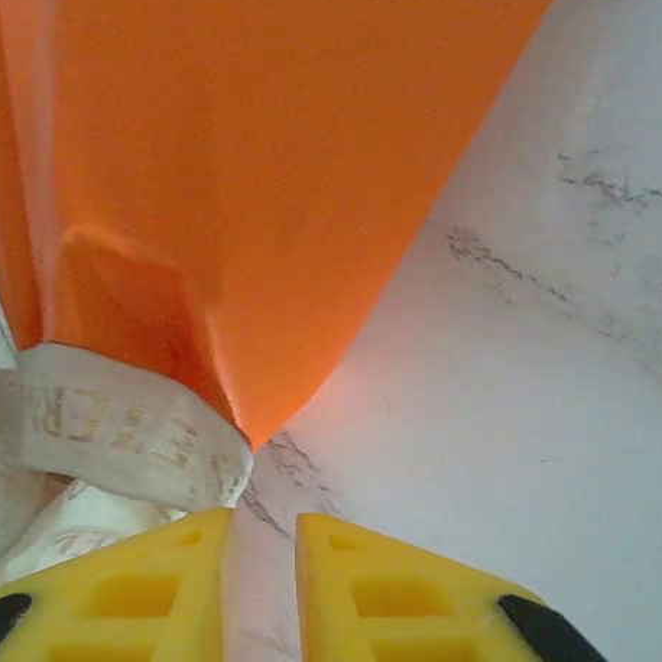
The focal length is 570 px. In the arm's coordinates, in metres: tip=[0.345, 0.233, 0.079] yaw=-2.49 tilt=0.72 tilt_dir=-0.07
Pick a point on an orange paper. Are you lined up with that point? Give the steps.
Orange paper: at (263, 142)
Going straight down, the gripper lands at: (408, 462)
Offset right in the picture ≈ -0.004 m
Offset up in the picture ≈ 0.069 m
Picture right, in the arm's axes = (cos(yaw), sin(yaw)) = (cos(-2.49), sin(-2.49)) = (-0.795, -0.606)
Picture up, in the arm's axes = (-sin(yaw), cos(yaw)) = (0.606, -0.795)
Move = offset right × picture right + offset up × picture up = -0.004 × (-0.795, -0.606) + 0.069 × (0.606, -0.795) = (0.045, -0.052) m
New position = tip + move = (0.345, 0.233) + (0.045, -0.052) = (0.390, 0.181) m
Distance to move = √(0.045² + (-0.052)²) = 0.069 m
Lined up (within 0.02 m)? 0.069 ≥ 0.02, so no
